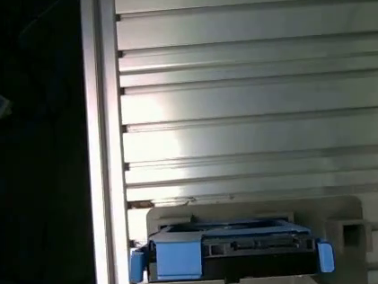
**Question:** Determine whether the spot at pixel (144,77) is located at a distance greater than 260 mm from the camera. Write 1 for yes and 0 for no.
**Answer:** 1

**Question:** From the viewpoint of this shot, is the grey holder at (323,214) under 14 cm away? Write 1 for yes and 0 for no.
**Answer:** 0

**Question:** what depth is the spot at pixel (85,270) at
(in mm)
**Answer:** 1172

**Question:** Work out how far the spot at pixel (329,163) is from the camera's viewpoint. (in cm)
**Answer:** 35.8

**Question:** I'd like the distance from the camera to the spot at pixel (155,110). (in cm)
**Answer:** 37.7

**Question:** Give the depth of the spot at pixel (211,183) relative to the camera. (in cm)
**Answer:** 36.4

